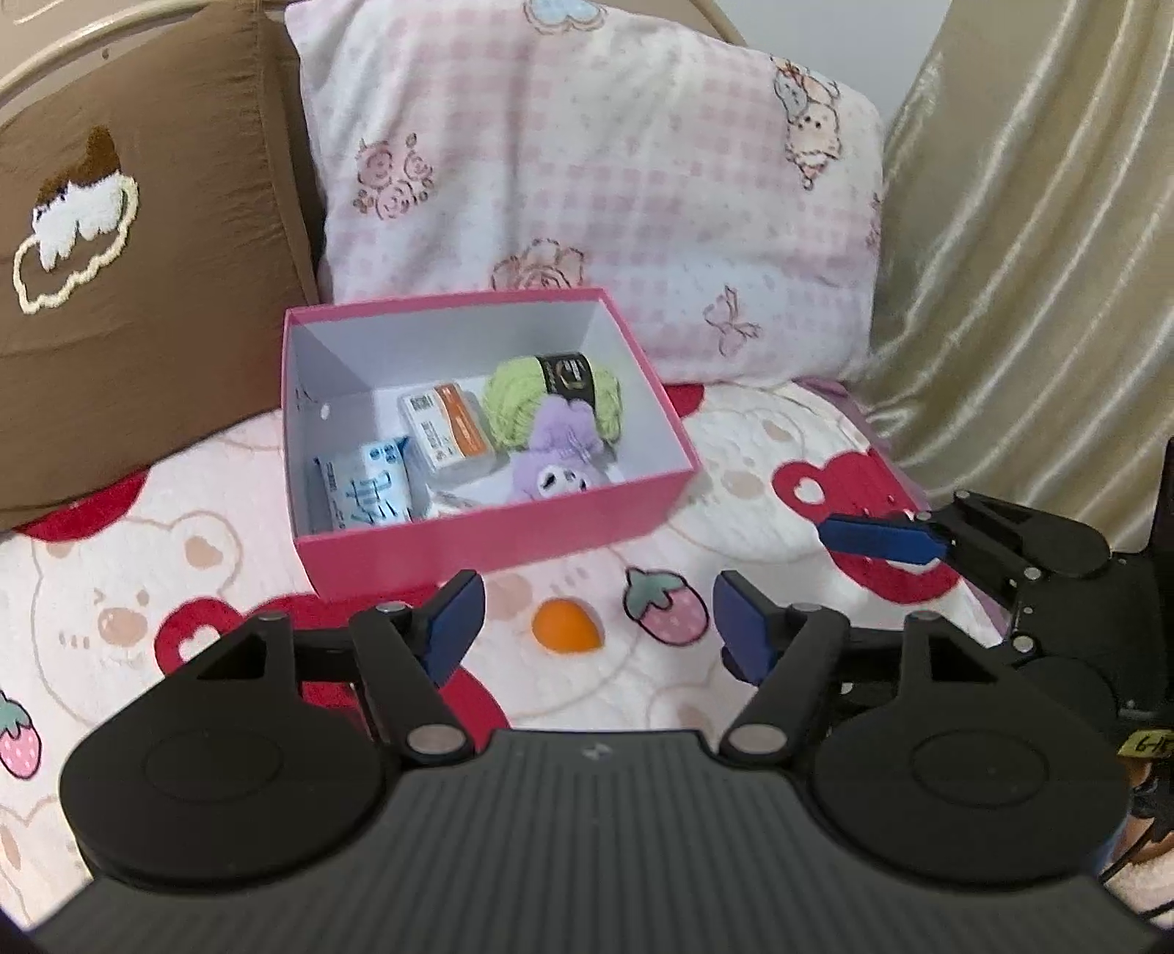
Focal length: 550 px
Prompt: Suppose something hits the orange teardrop sponge on the side opposite the blue tissue pack. Does the orange teardrop sponge move left or right in the image?
Response: left

Prompt: With the camera looking straight north, which compass direction, east or west, leads from the blue tissue pack toward the purple plush toy?
Response: east

Prompt: If the picture loses rows of pixels from its bottom, does the orange teardrop sponge outlast the purple plush toy?
Response: no

